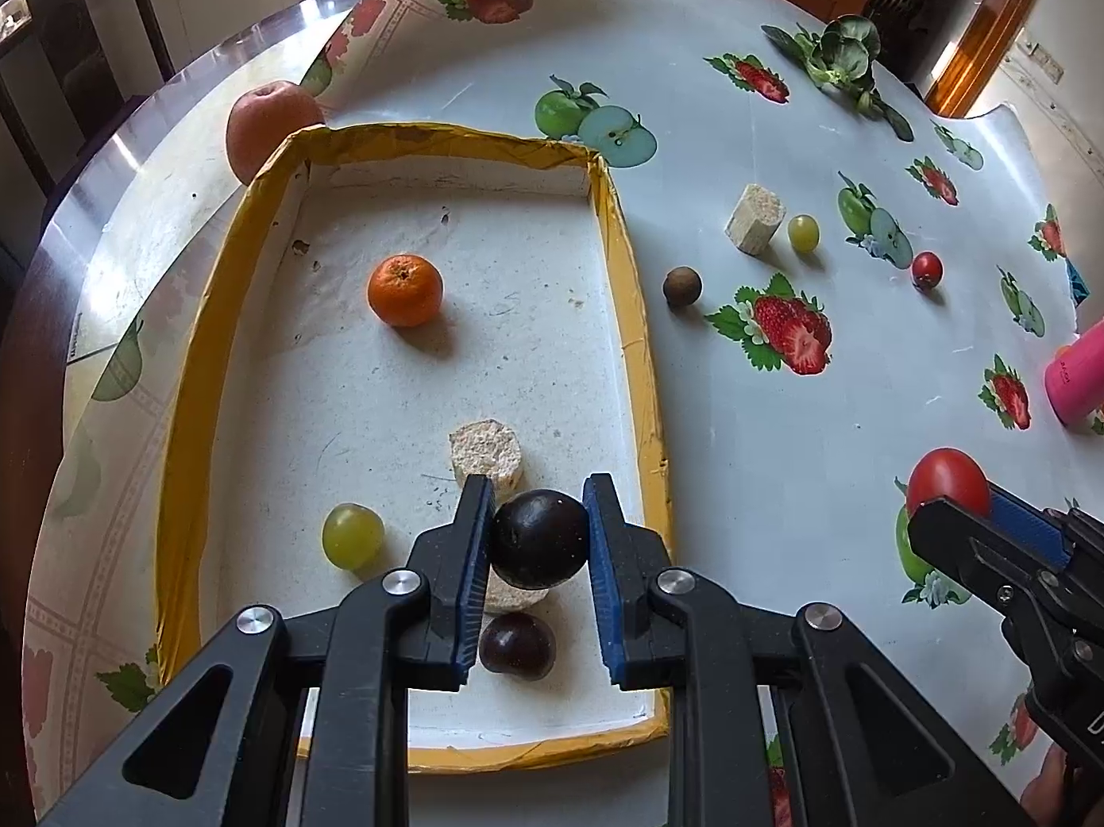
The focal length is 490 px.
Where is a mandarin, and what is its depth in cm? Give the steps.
Location: (404, 289)
Opposite edges: (366, 291), (442, 291)
Apparent size = 442 - 366 = 76 px
Real size ≈ 3.6 cm
Distance from the camera = focal length · real size / apparent size = 490 · 3.6 / 76 = 23.2 cm
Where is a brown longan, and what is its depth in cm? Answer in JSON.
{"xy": [682, 287], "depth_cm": 25.1}
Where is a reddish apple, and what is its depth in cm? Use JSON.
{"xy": [269, 122], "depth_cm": 23.3}
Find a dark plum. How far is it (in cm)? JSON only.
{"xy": [539, 537], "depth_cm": 10.3}
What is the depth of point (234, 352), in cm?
19.6
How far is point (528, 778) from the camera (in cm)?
14.3
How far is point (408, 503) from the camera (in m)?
0.19
